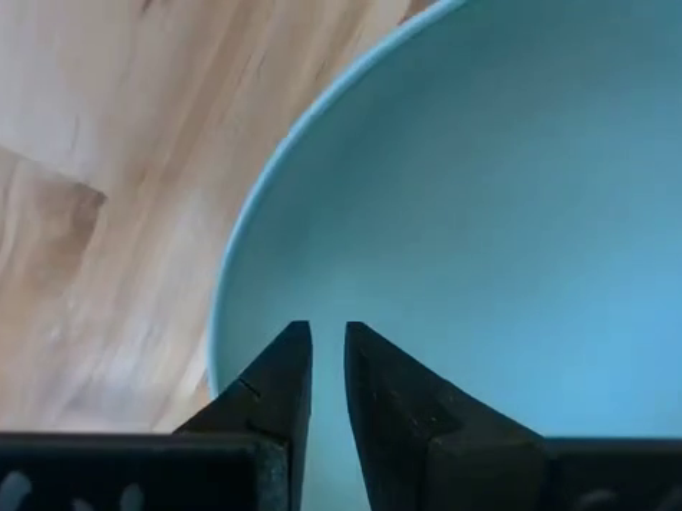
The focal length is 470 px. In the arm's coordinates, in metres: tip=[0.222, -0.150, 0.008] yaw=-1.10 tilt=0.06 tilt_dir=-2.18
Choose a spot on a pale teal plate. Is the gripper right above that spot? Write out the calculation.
Pale teal plate: at (496, 208)
Spot straight below the gripper: (325, 303)
Error right in the picture ≈ 0.044 m
Error up in the picture ≈ 0.026 m
Picture right, in the arm's axes = (cos(yaw), sin(yaw)) = (cos(-1.10), sin(-1.10)) = (0.454, -0.891)
Picture up, in the arm's axes = (-sin(yaw), cos(yaw)) = (0.891, 0.454)
Move = error right × picture right + error up × picture up = 0.044 × (0.454, -0.891) + 0.026 × (0.891, 0.454) = (0.043, -0.027) m
Target = tip + move = (0.222, -0.150) + (0.043, -0.027) = (0.265, -0.177) m
Length of the move = √(0.043² + (-0.027)²) = 0.051 m
Lined up (within 0.02 m)? 0.051 ≥ 0.02, so no
